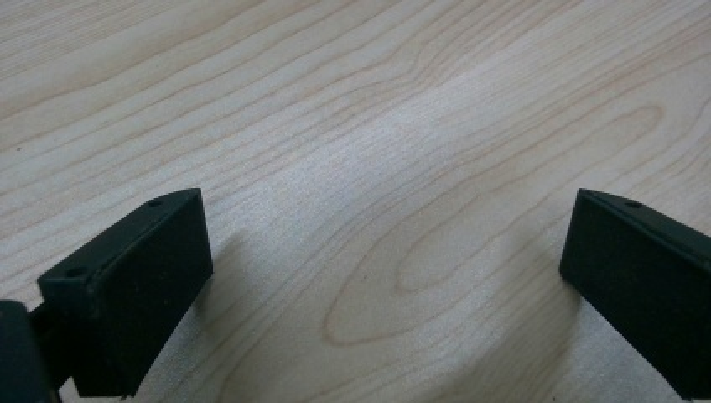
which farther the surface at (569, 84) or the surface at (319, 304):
The surface at (569, 84).
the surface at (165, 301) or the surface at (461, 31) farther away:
The surface at (461, 31).
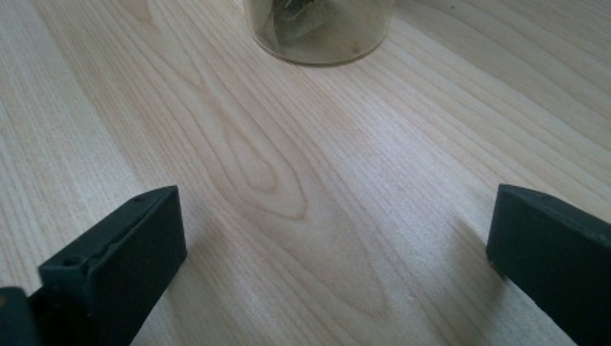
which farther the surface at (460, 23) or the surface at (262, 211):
The surface at (460, 23).
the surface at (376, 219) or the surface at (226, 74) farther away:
The surface at (226, 74).
